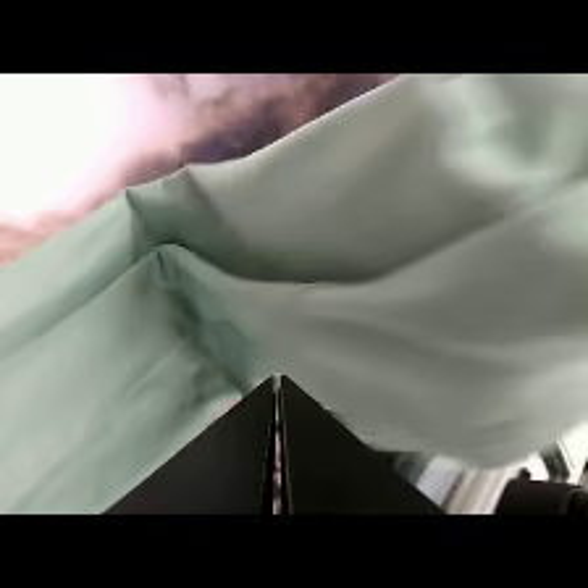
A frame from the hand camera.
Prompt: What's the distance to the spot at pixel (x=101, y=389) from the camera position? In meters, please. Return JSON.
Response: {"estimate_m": 0.382}

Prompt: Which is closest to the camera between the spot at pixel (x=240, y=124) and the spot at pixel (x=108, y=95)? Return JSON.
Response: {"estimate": "spot at pixel (x=108, y=95)"}

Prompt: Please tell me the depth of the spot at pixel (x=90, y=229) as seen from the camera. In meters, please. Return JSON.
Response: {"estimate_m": 0.377}

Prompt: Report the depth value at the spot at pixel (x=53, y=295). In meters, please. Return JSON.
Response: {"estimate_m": 0.360}

